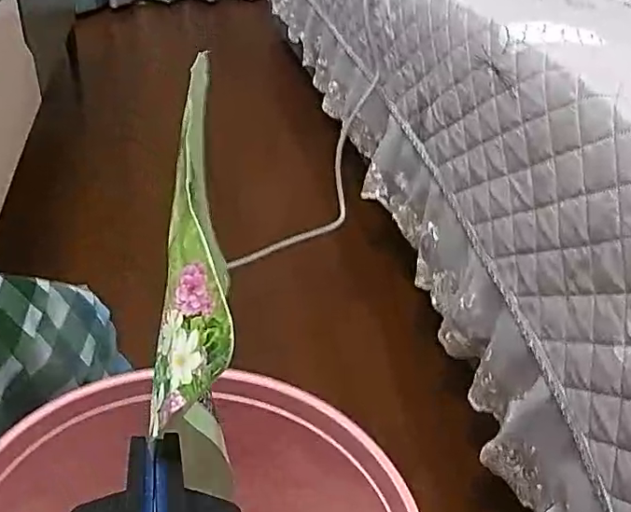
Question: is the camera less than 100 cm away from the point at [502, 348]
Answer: Yep.

